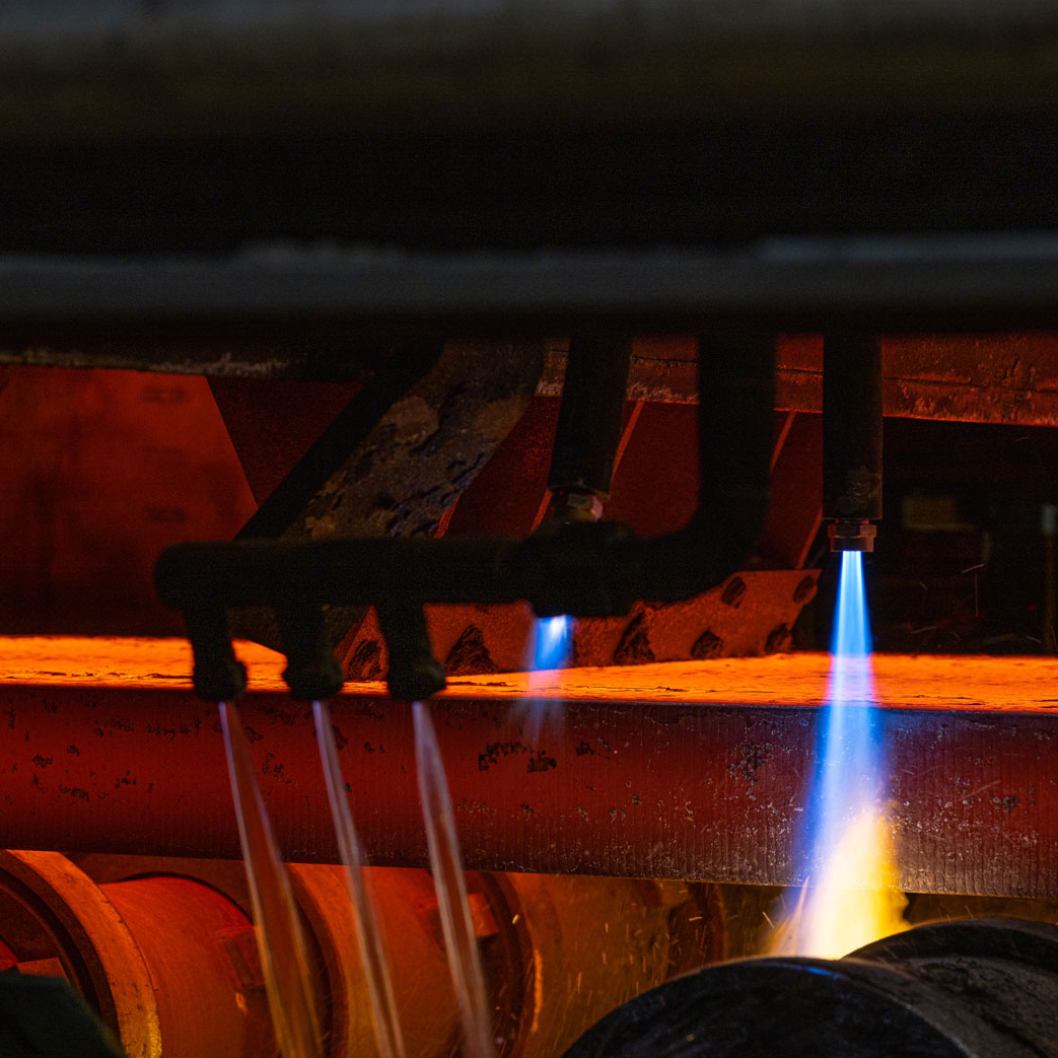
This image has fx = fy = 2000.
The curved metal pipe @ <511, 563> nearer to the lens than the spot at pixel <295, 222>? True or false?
False
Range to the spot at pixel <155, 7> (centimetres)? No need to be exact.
100 centimetres
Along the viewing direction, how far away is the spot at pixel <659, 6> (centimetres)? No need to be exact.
98 centimetres
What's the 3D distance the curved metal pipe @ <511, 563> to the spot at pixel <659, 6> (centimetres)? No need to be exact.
42 centimetres
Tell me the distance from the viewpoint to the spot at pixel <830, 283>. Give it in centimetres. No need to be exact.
102 centimetres
